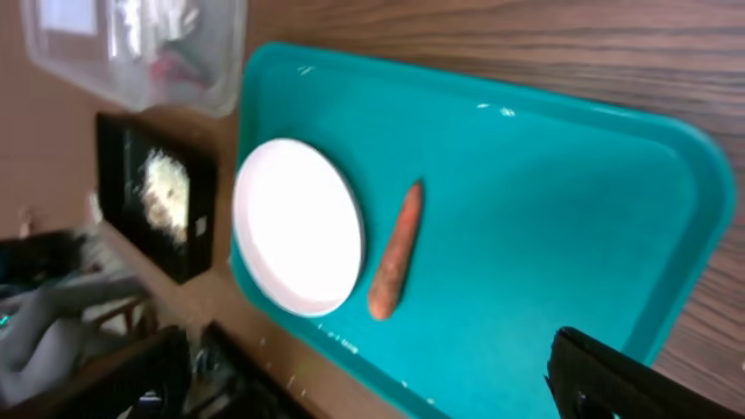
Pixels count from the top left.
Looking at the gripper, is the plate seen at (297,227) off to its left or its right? Left.
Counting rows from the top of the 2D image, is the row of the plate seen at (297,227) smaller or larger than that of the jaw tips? Smaller.
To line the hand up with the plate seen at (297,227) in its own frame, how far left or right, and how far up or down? 7.9 centimeters left, then 11.7 centimeters down.
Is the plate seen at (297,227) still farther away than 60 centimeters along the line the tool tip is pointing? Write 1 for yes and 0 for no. 0
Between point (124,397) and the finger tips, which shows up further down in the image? Point (124,397).
